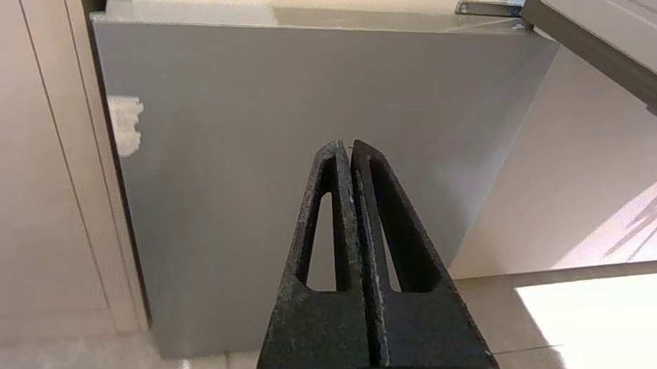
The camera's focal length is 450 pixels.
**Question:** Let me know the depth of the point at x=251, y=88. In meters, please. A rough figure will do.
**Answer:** ~0.57 m

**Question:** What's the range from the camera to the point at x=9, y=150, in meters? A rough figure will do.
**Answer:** ~0.64 m

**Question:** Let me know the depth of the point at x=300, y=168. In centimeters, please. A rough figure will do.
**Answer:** ~69 cm

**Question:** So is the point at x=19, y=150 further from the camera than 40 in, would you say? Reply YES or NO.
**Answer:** NO

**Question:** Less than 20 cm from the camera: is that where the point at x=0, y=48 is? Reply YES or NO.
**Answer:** NO

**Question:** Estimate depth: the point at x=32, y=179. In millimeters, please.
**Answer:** ~683 mm

